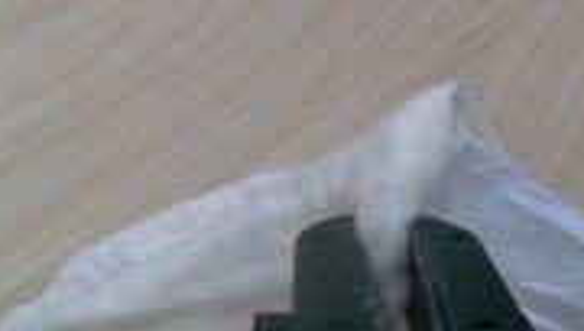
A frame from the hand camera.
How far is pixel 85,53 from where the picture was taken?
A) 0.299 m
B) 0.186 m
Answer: A)
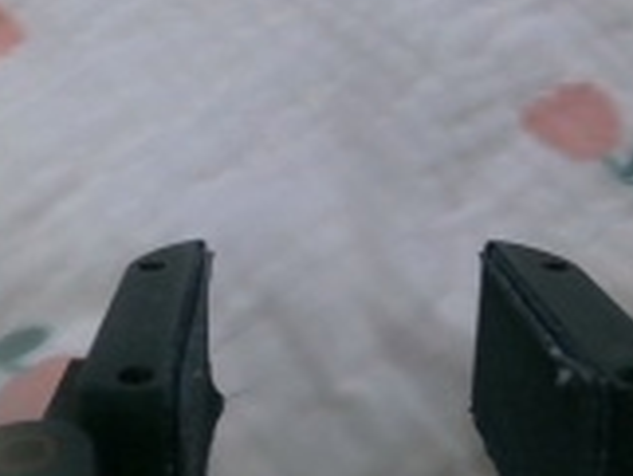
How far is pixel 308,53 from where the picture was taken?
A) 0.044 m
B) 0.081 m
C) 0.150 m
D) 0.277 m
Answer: C)
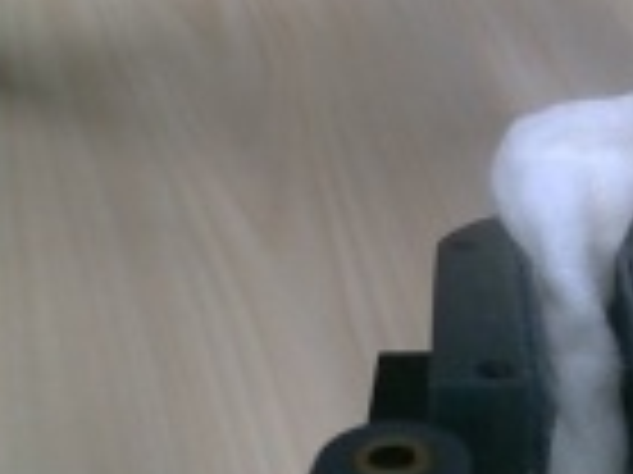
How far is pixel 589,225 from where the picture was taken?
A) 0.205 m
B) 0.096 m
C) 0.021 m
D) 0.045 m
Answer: B)
